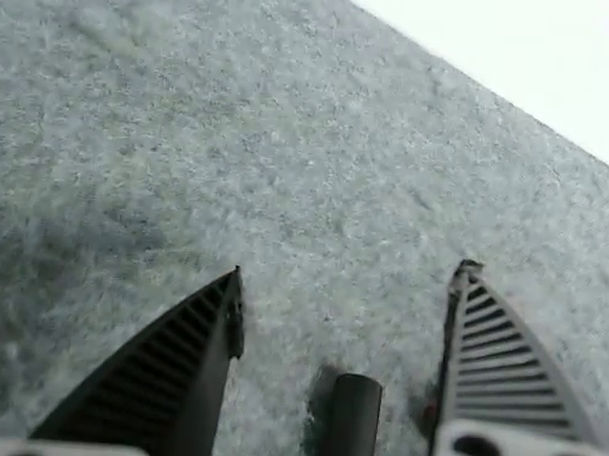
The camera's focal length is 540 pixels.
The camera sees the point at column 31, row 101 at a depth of 8.3 inches.
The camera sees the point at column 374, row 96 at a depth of 13.5 inches.
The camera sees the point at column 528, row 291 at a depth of 12.4 inches.
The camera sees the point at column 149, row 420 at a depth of 3.4 inches.
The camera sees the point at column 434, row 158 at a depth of 13.4 inches.
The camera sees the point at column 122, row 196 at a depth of 8.2 inches.
